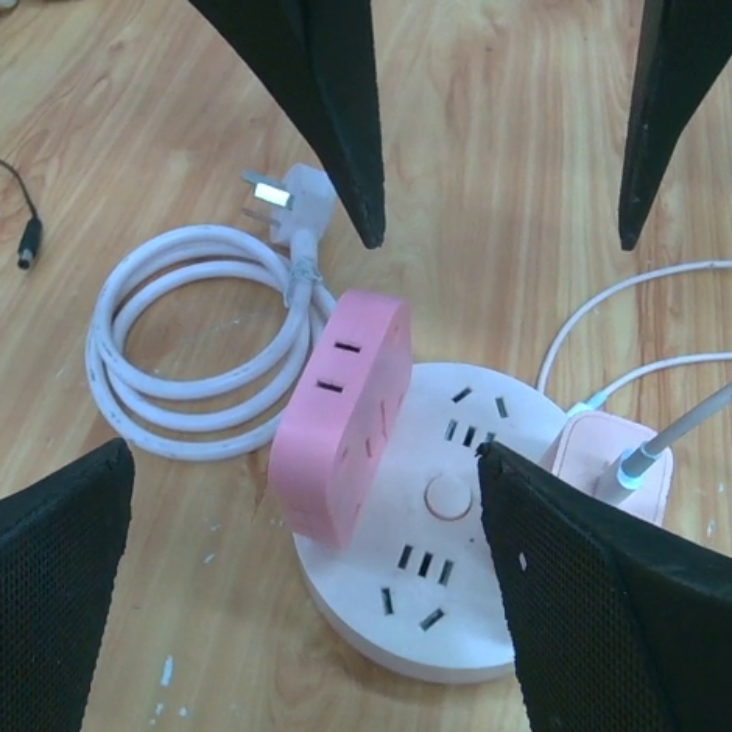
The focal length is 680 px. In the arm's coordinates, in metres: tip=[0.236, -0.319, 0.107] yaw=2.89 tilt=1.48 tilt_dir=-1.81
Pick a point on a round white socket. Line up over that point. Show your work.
Round white socket: pixel (405, 587)
Going straight down, the gripper lands at: (308, 482)
Offset right in the picture ≈ 0.025 m
Offset up in the picture ≈ -0.010 m
Picture right, in the arm's axes = (cos(yaw), sin(yaw)) = (cos(2.89), sin(2.89)) = (-0.969, 0.249)
Picture up, in the arm's axes = (-sin(yaw), cos(yaw)) = (-0.249, -0.969)
Move = offset right · picture right + offset up · picture up = 0.025 · (-0.969, 0.249) + (-0.010) · (-0.249, -0.969) = (-0.022, 0.016) m
Goal = tip + move = (0.236, -0.319) + (-0.022, 0.016) = (0.214, -0.303) m
Length of the move = √((-0.022)² + 0.016²) = 0.027 m
Lined up to begin with (within 0.02 m)? 0.027 ≥ 0.02, so no
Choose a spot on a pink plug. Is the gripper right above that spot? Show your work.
Pink plug: pixel (340, 413)
Going straight down, the gripper lands at: (308, 482)
Offset right in the picture ≈ 0.009 m
Offset up in the picture ≈ 0.015 m
Picture right, in the arm's axes = (cos(yaw), sin(yaw)) = (cos(2.89), sin(2.89)) = (-0.969, 0.249)
Picture up, in the arm's axes = (-sin(yaw), cos(yaw)) = (-0.249, -0.969)
Move = offset right · picture right + offset up · picture up = 0.009 · (-0.969, 0.249) + 0.015 · (-0.249, -0.969) = (-0.012, -0.012) m
Goal = tip + move = (0.236, -0.319) + (-0.012, -0.012) = (0.224, -0.331) m
Length of the move = √((-0.012)² + (-0.012)²) = 0.017 m
Lined up (within 0.02 m)? 0.017 < 0.02, so yes
